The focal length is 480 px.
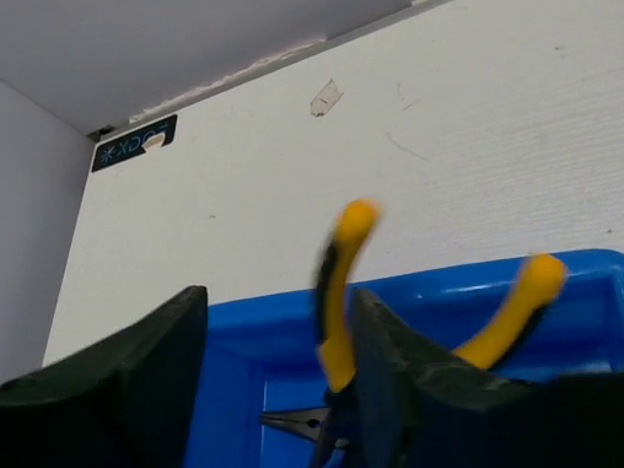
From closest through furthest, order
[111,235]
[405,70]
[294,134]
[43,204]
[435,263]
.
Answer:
[435,263]
[405,70]
[294,134]
[111,235]
[43,204]

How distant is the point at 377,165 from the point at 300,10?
0.536ft

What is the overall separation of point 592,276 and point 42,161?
1.628 ft

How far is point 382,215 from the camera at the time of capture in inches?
11.72

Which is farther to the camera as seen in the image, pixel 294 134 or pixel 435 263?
pixel 294 134

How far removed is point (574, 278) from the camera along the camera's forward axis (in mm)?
158

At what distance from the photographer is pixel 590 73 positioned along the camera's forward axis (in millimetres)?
273

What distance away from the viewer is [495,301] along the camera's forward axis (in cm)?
17.1

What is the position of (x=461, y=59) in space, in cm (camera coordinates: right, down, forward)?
(9.7, -11.3, 31.8)

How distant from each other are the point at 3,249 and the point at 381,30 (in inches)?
14.85

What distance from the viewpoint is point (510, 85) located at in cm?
29.3

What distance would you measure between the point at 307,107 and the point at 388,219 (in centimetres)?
12.4

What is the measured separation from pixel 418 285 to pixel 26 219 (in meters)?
0.417

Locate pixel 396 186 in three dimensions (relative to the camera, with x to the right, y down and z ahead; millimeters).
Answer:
(52, -30, 302)

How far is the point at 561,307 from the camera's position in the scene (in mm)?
176

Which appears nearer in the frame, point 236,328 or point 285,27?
point 236,328

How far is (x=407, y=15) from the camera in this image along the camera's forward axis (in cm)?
36.2

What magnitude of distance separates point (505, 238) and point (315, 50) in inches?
9.21

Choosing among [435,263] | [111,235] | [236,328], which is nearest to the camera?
[236,328]

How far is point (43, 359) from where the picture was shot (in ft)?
1.303

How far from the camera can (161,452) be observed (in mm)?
100

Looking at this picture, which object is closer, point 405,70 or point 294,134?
point 405,70

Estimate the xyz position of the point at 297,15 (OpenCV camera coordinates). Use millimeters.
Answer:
(-12, -178, 394)
